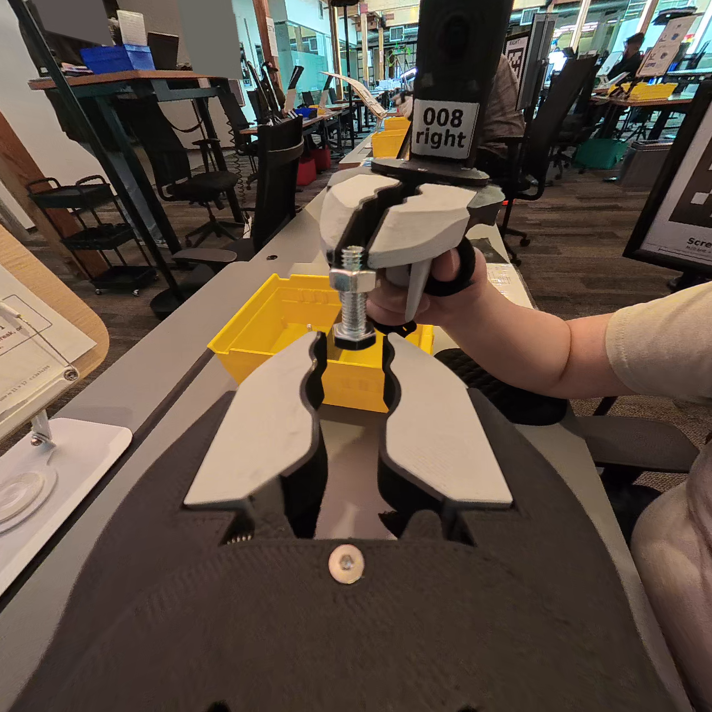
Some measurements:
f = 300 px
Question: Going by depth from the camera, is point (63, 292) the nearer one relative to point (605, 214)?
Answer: Yes

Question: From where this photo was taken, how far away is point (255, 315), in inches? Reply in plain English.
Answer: From the look of it, point (255, 315) is 19.4 in from the camera.

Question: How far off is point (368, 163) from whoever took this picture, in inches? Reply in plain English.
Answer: The scene depth at point (368, 163) is 62.8 in.

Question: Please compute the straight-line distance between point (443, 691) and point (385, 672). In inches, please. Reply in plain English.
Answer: The distance separating point (443, 691) and point (385, 672) is roughly 0.3 in.

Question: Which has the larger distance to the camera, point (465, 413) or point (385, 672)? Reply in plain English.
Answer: Comparing point (465, 413) with point (385, 672), the object at greater depth is point (465, 413).

